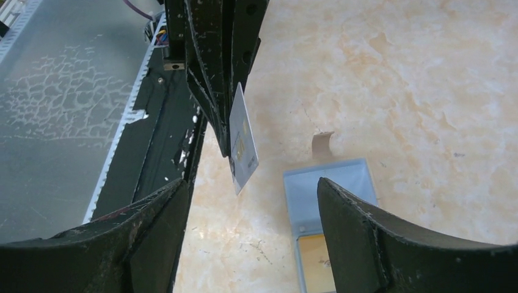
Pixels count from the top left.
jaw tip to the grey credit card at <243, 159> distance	3 centimeters
